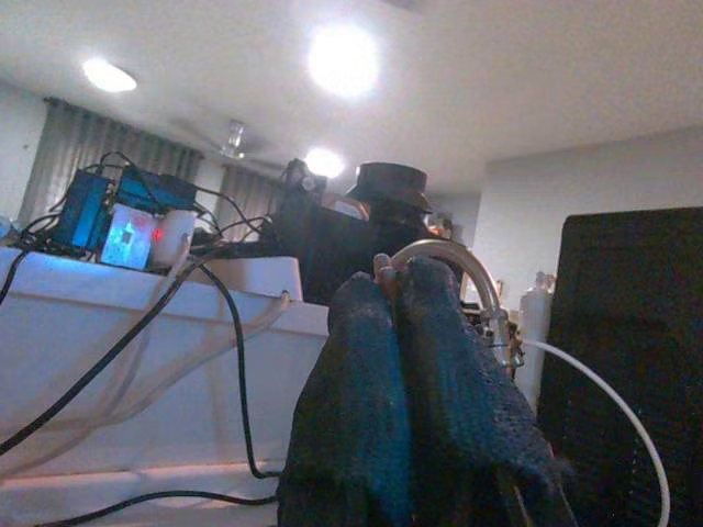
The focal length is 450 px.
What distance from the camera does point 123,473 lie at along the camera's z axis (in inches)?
17.08

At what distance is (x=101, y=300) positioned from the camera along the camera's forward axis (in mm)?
394

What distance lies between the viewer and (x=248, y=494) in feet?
1.631

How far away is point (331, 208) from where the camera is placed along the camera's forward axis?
68.6 cm

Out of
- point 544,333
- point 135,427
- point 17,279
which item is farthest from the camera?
point 544,333

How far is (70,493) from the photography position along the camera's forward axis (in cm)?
40.2

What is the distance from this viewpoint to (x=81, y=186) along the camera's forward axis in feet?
1.457

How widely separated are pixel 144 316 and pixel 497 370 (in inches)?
14.73

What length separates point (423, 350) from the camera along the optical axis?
0.070 metres

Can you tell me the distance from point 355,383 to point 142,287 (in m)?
0.402

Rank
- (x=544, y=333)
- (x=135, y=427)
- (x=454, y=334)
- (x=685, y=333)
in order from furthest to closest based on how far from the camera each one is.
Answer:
(x=544, y=333) > (x=685, y=333) > (x=135, y=427) > (x=454, y=334)

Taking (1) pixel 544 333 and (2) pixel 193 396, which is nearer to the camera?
(2) pixel 193 396

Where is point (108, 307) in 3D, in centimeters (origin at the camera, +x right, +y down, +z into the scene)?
(-22.3, 3.3, 40.2)

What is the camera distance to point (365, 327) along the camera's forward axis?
73 millimetres

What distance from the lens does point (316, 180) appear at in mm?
765

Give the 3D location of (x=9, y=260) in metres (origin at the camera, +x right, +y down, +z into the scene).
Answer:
(-0.273, -0.009, 0.349)

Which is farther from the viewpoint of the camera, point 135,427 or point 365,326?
point 135,427

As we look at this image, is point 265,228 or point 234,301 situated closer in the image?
point 234,301

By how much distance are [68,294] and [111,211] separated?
11.5 cm

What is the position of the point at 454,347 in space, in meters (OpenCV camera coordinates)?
(0.016, 0.012, 0.068)

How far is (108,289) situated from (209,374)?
140 mm

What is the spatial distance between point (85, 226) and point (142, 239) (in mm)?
54

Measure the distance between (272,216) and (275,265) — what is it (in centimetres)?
26.9
